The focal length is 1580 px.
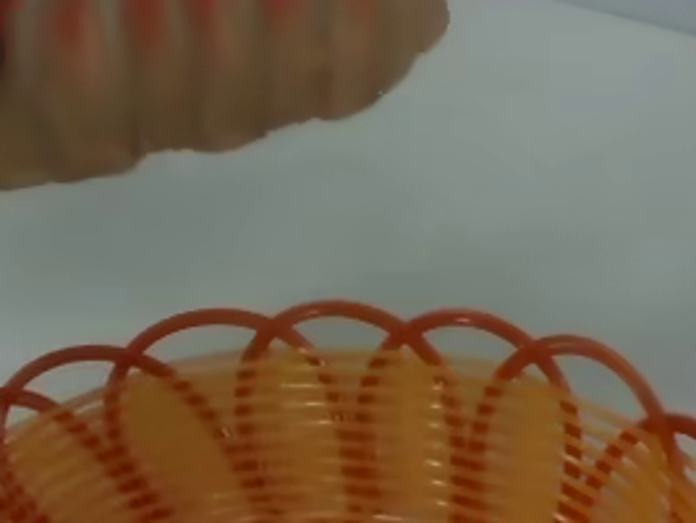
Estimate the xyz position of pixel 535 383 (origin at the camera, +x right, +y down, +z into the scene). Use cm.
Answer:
(4.2, 2.7, 35.2)

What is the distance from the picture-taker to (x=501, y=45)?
2.024 ft

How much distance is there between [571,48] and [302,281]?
175mm

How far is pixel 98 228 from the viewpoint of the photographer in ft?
1.77

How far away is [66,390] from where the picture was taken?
44.9 cm

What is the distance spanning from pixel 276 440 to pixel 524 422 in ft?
0.21

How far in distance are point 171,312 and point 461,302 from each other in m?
0.09

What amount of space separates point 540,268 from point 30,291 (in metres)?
0.17

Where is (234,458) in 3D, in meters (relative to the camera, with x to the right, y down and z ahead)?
(-0.028, 0.048, 0.384)

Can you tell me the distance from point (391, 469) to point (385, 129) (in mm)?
221

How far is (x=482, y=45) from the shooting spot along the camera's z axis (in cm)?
62.0

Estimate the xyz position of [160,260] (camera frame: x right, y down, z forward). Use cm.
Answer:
(-6.1, 0.0, 51.4)

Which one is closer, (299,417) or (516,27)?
(299,417)

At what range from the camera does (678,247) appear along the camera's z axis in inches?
18.49

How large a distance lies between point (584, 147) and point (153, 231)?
5.81 inches

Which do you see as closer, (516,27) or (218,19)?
(218,19)

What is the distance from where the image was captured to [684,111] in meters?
0.54

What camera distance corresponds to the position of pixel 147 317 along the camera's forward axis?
484 millimetres

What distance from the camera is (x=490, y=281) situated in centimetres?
47.0

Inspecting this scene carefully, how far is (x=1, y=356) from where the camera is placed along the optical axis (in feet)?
1.57
